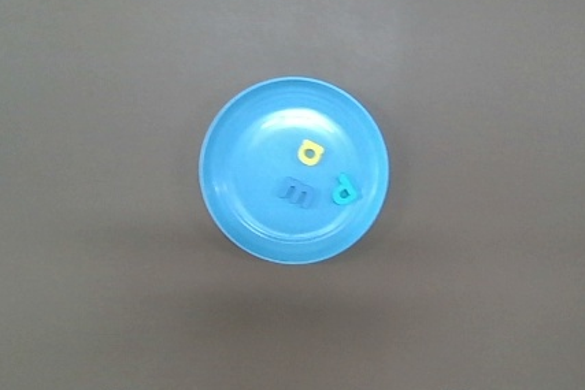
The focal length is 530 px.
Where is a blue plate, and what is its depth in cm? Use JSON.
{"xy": [295, 153], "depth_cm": 57.2}
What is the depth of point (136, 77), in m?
0.555
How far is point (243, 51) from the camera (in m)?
0.556
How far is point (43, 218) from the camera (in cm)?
57.5
